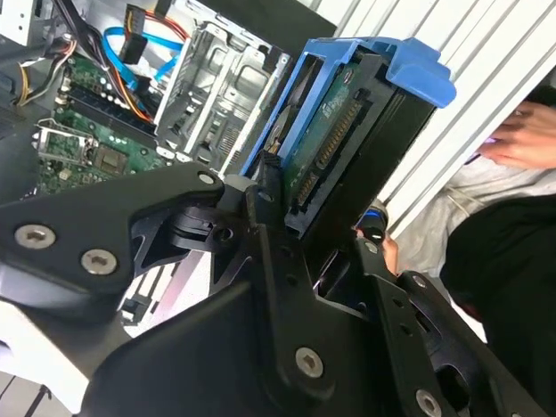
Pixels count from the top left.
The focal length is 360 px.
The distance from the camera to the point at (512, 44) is 0.427 meters.
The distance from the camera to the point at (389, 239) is 0.542 meters.
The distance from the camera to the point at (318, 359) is 0.066 meters.
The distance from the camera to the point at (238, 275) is 0.094 meters.
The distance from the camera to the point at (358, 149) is 0.112 meters.
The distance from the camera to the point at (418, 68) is 0.097 meters.
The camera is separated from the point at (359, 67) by 0.118 meters.
